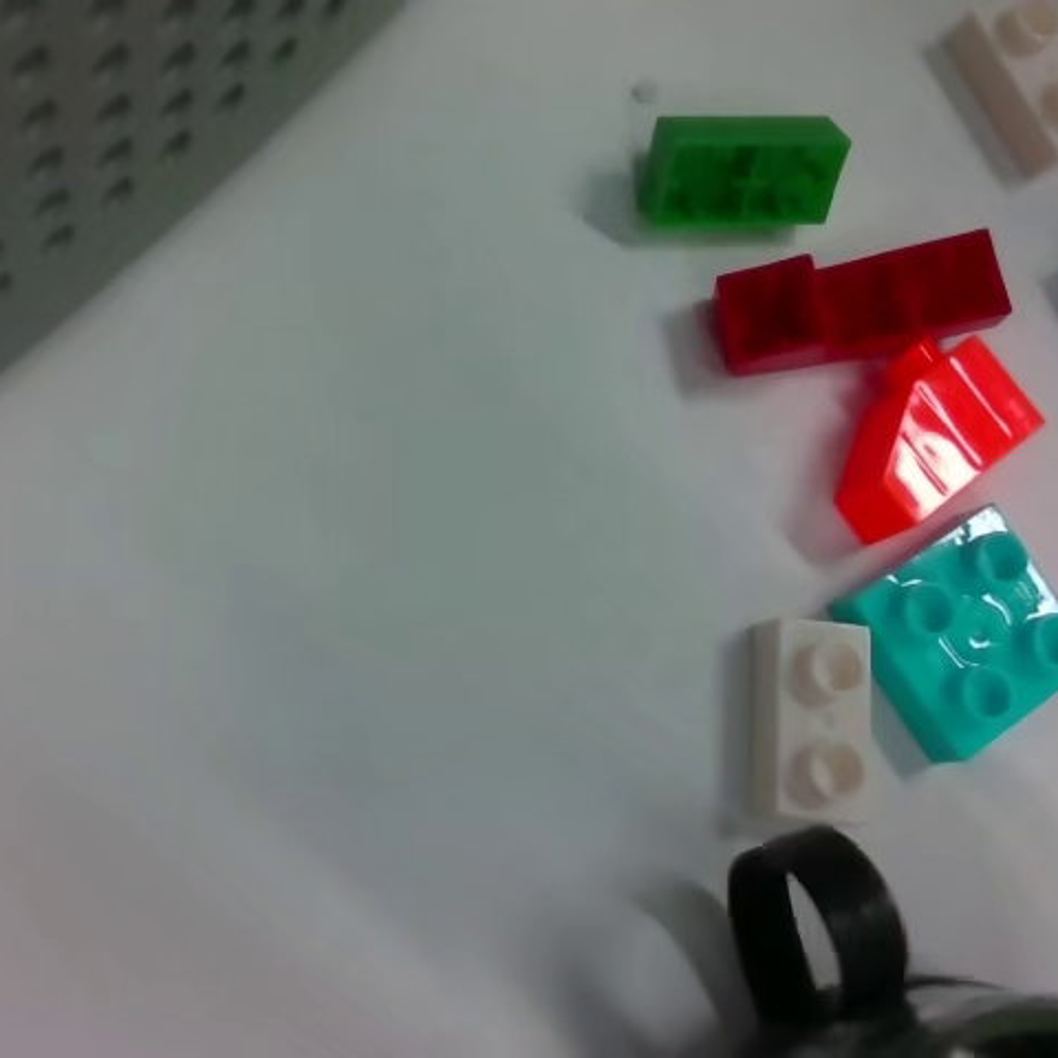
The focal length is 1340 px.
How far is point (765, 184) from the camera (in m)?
0.229
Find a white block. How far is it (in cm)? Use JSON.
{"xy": [807, 717], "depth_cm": 21.3}
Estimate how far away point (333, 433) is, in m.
0.218
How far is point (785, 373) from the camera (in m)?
0.234
